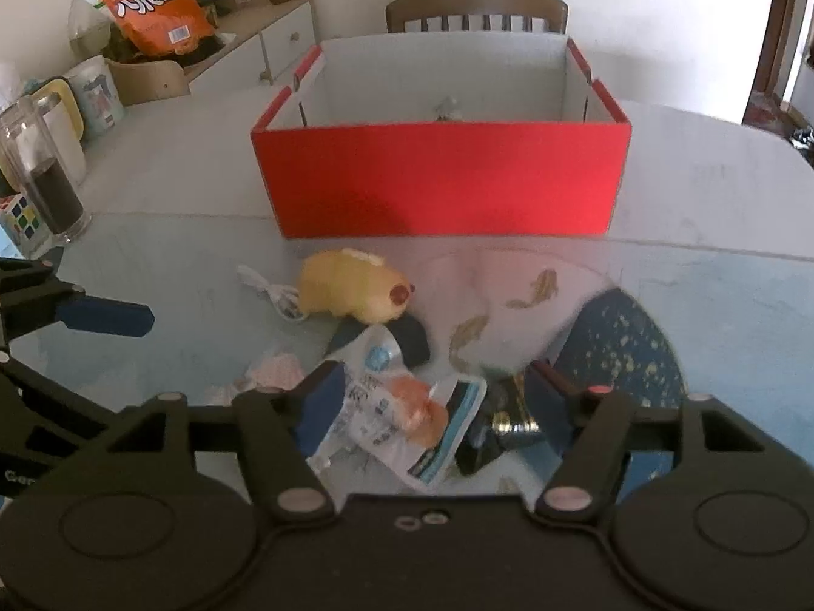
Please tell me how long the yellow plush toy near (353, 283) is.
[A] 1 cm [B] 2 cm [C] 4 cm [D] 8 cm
[D]
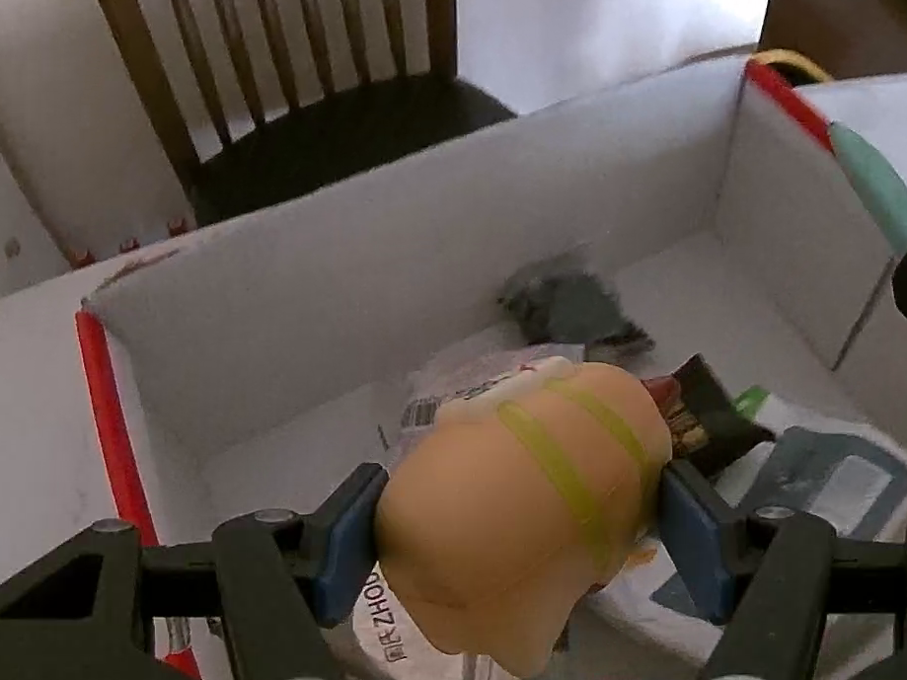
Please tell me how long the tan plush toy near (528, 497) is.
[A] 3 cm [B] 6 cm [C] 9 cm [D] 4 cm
[B]
